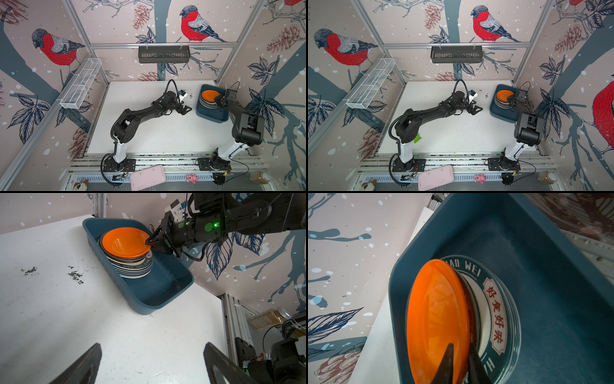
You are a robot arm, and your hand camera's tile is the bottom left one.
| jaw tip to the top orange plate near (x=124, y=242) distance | 33.0cm |
